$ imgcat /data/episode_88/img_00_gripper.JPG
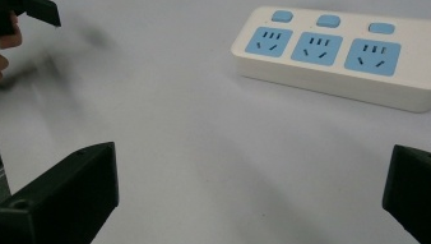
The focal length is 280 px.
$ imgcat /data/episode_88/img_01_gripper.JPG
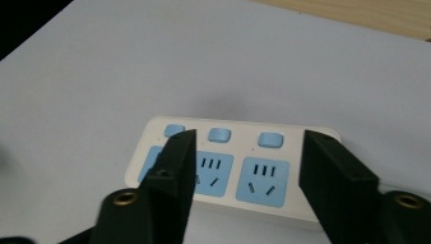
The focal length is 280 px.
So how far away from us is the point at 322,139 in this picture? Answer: 3.7in.
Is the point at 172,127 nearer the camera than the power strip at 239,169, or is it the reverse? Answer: The power strip at 239,169.
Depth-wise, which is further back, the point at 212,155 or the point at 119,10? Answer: The point at 119,10.
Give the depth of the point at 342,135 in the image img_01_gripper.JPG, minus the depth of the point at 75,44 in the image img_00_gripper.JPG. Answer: -6.3in.
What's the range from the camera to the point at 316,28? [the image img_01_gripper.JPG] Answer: 11.8in.
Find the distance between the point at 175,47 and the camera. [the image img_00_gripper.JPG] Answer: 12.7in.
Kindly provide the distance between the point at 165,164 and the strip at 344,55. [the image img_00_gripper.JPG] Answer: 6.7in.
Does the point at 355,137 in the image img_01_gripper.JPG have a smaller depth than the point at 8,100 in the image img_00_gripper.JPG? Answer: Yes.
